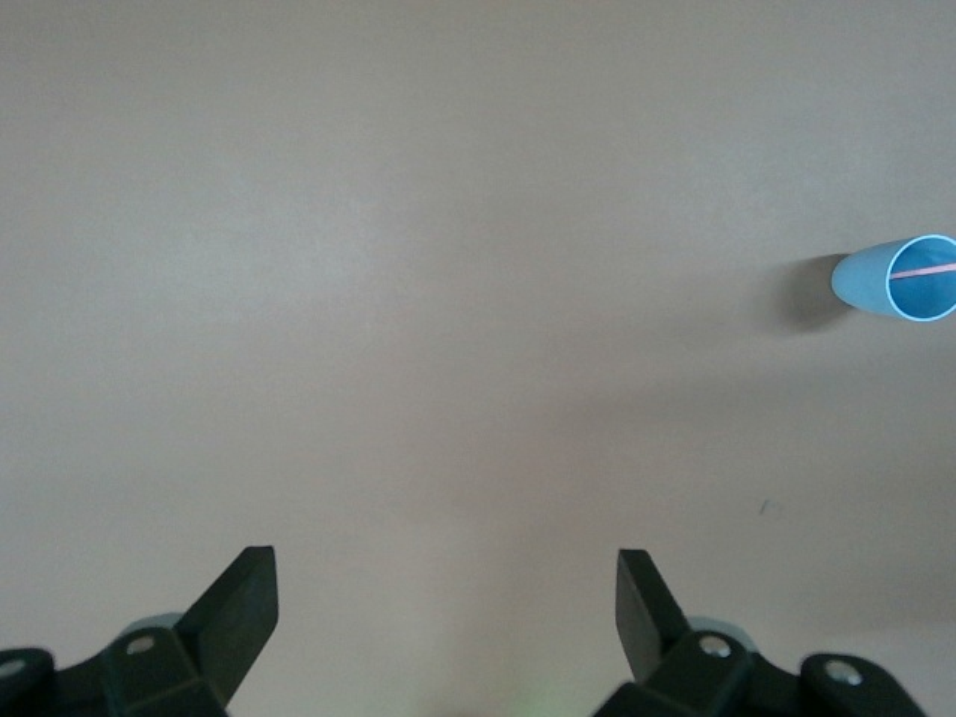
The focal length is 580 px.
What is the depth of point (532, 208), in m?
0.611
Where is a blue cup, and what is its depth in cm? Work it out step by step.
Pixel: (920, 298)
Endpoints: (894, 242), (894, 315)
Apparent span = 315 - 242 = 73 px
Physical span: about 6.8 cm
Depth = focal length * physical span / apparent span = 580 * 6.8 / 73 = 54.0 cm
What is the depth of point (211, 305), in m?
0.625
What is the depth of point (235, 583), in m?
0.128
